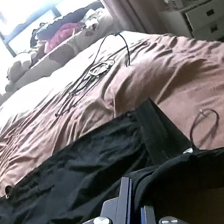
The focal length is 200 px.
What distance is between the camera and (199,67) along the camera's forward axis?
432 millimetres

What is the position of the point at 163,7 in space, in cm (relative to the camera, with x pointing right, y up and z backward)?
(44.0, 97.5, -164.8)

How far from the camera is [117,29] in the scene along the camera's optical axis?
1.723 m

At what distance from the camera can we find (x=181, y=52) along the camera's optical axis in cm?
53.0

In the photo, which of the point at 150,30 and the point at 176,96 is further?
the point at 150,30

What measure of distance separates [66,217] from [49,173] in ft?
0.577

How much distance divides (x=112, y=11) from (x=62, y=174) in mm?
1612

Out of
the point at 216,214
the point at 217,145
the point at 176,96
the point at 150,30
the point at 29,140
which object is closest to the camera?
the point at 216,214

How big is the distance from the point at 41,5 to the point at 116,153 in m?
2.470

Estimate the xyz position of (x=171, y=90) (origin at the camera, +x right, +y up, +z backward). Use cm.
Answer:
(12.6, 4.7, -41.7)

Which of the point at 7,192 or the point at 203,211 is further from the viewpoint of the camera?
the point at 7,192

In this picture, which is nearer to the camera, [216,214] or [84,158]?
[216,214]

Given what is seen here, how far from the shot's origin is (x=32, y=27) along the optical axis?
7.389ft

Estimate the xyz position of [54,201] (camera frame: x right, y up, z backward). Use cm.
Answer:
(-11.1, -16.3, -34.1)

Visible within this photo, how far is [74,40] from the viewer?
5.647 ft

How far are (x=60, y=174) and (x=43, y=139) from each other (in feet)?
0.754

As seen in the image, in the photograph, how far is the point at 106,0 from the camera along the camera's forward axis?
1.586 metres

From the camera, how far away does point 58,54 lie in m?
1.754

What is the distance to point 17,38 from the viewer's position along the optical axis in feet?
7.383

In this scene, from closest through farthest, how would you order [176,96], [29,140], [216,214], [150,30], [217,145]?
1. [216,214]
2. [217,145]
3. [176,96]
4. [29,140]
5. [150,30]

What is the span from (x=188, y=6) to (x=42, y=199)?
1.564 m

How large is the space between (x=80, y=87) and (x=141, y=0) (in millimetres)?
1289

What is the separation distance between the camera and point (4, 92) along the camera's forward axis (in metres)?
1.660
